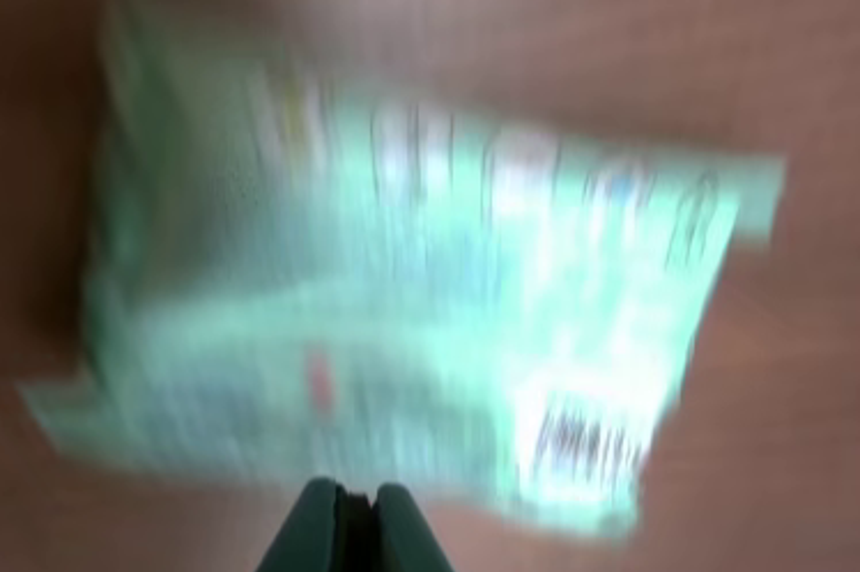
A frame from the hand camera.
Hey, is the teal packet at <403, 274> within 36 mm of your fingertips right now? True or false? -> false
